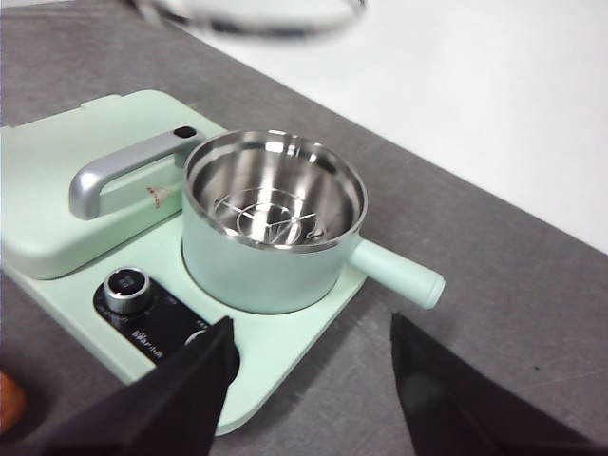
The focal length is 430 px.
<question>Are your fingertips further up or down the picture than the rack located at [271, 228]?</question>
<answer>In the picture, the fingertips appear further down.</answer>
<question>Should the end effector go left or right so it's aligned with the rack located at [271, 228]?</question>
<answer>That's left.</answer>
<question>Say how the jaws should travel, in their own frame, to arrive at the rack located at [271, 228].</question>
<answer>You'd move 3.9 cm left, 7.5 cm down and 27.1 cm forward.</answer>
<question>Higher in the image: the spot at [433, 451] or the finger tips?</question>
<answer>In the image, the finger tips appear higher than the spot at [433, 451].</answer>
